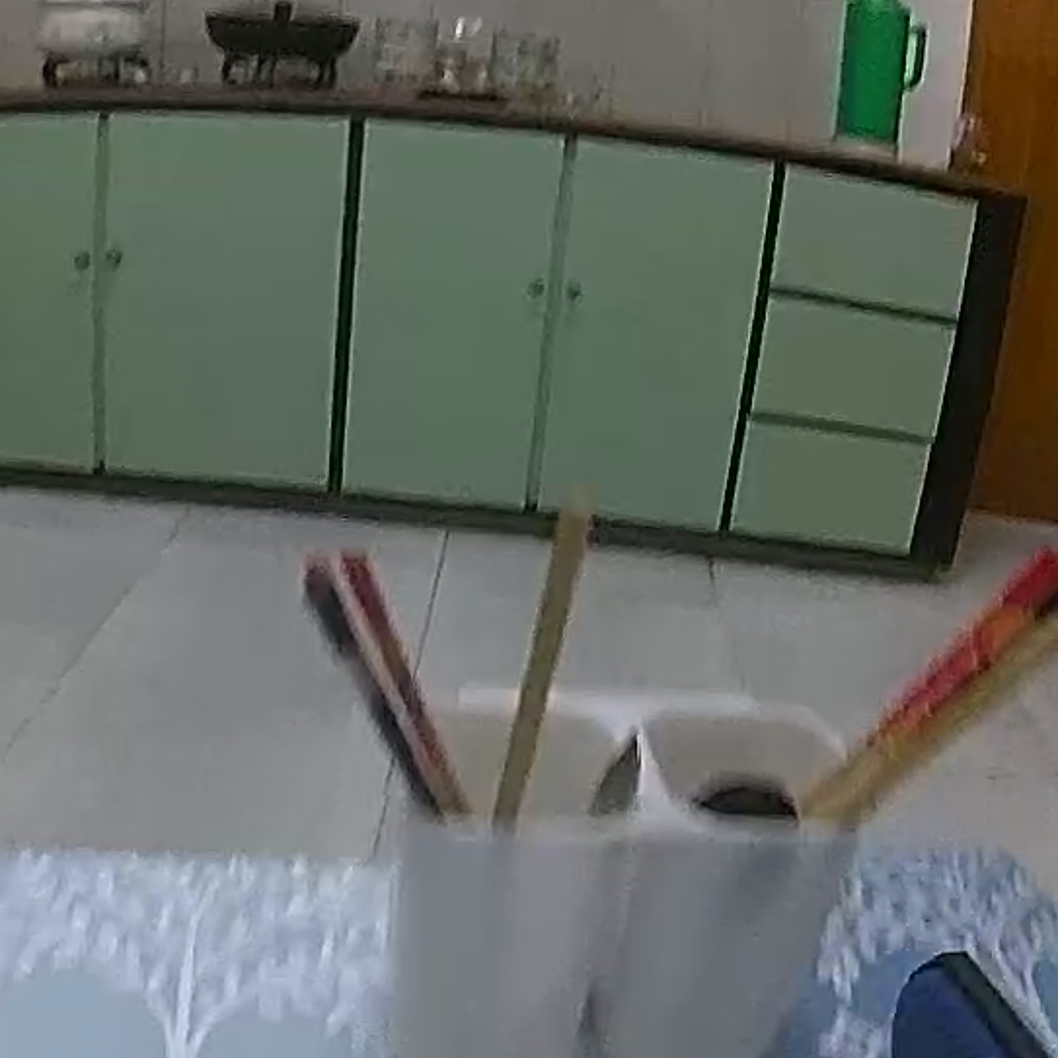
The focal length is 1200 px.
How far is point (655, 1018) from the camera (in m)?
0.39
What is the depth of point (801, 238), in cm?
194.1
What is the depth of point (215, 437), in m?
2.24
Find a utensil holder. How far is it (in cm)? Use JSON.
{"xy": [503, 920], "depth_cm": 35.7}
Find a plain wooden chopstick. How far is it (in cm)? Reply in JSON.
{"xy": [525, 755], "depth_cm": 32.5}
